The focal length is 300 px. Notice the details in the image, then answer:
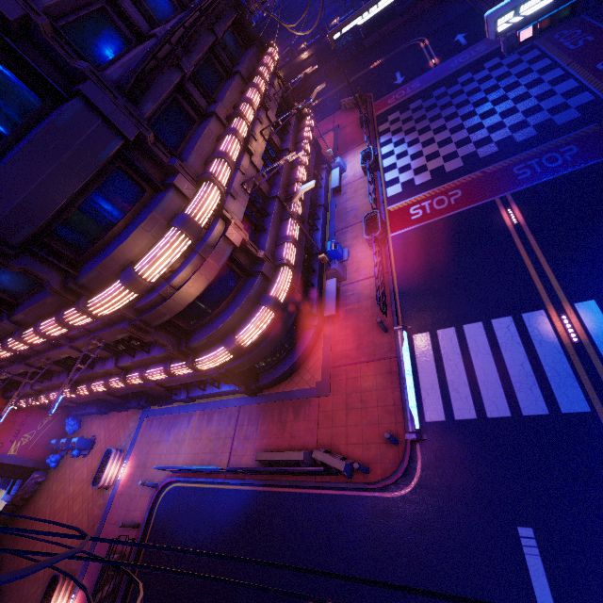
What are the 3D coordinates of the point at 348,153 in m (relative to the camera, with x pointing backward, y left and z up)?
(-25.95, -4.01, 12.77)

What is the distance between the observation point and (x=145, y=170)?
9.58 metres

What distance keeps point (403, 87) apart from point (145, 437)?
35.4m

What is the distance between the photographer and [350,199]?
72.1 feet

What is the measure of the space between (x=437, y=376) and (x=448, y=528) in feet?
16.3

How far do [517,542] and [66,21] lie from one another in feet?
64.8

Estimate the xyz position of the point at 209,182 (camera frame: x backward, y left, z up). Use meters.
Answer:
(-10.37, 3.16, 4.10)

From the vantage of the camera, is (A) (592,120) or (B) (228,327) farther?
(A) (592,120)

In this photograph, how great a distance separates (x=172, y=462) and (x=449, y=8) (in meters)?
48.4

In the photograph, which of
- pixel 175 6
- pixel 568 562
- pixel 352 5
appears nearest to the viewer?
pixel 568 562

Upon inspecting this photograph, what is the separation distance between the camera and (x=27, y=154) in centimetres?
739

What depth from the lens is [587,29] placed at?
18.7 meters

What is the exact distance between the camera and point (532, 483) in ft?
29.6

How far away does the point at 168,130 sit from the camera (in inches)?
449

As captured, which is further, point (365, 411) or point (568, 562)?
point (365, 411)

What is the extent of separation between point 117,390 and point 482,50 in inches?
1438

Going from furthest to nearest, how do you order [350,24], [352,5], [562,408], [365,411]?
[352,5] → [350,24] → [365,411] → [562,408]

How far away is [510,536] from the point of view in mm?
8664

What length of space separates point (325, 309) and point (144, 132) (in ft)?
35.5

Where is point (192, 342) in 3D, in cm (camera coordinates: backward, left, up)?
(-1274, 460, -173)

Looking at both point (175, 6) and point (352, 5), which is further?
point (352, 5)

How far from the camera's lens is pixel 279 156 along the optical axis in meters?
18.9

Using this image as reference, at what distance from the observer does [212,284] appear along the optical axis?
478 inches
